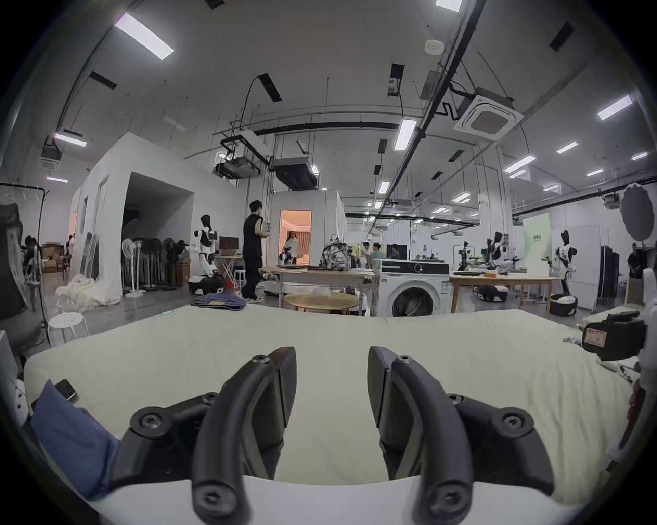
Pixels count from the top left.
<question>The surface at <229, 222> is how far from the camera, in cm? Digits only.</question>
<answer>549.7</answer>
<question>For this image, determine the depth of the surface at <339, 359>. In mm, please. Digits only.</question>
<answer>523</answer>
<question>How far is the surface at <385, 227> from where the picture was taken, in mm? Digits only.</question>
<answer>7834</answer>
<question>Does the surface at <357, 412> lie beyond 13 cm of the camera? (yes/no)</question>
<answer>Yes.</answer>
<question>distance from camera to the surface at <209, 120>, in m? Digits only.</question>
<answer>4.438</answer>
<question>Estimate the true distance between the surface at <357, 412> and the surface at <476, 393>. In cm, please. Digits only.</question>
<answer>29.3</answer>
